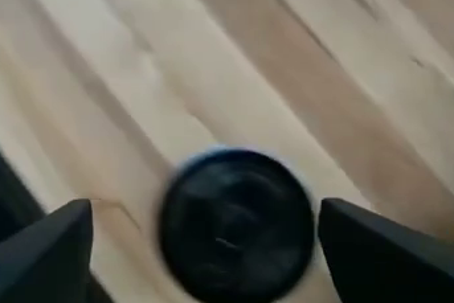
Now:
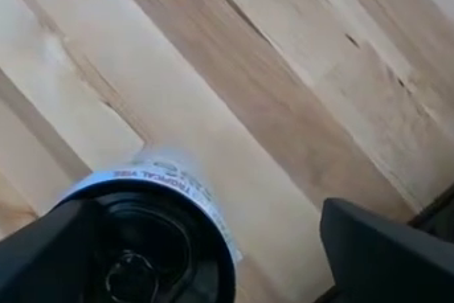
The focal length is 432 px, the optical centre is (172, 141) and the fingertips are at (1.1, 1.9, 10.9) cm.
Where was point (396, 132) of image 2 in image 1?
out of view
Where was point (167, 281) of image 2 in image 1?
[258, 234]
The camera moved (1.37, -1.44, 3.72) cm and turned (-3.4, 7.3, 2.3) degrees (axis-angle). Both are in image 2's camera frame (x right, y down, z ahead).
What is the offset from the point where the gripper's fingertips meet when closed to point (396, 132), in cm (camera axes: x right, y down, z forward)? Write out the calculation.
Match in image 1: out of view, so can't triangulate
Estimated depth ≈ 25.8 cm
Right of the camera = (x - centre x) × depth / focal length = (396 - 172) × 25.8 / 432 = 13.4 cm
Down from the camera = (y - centre y) × depth / focal length = (132 - 141) × 25.8 / 432 = -0.5 cm
From the fingertips = (right, down, depth) - fingertips = (13.4, -0.5, 25.8) - (1.1, 1.9, 10.9) = (12.3, -2.4, 14.9) cm
If I closed now, would that point be between the fingertips? no
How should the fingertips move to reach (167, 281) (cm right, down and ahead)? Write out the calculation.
Match in image 1: (258, 234)
Lens distortion: small
Corrected for the turn = (258, 234) rotated by (3.4, -7.3, -2.3) degrees = (204, 204)
Shift in y = 204 - 281 = -77 px
Pixels from centre = 204 - 141 = 63 px
Depth = (focal length × move down - pixels from centre × move ahead) / shift = (432 × (-1.44) - 63 × 3.72) / (-77) = (-622.08 - 234.36) / (-77) = -856.44 / (-77) = 11.1 cm
Right of the camera = (x - centre x) × depth / focal length = (167 - 172) × 11.1 / 432 = -0.1 cm
Down from the camera = (y - centre y) × depth / focal length = (281 - 141) × 11.1 / 432 = 3.6 cm
From the fingertips = (right, down, depth) - fingertips = (-0.1, 3.6, 11.1) - (1.1, 1.9, 10.9) = (-1.2, 1.7, 0.2) cm
If I closed now, would that point be between the fingertips? maybe
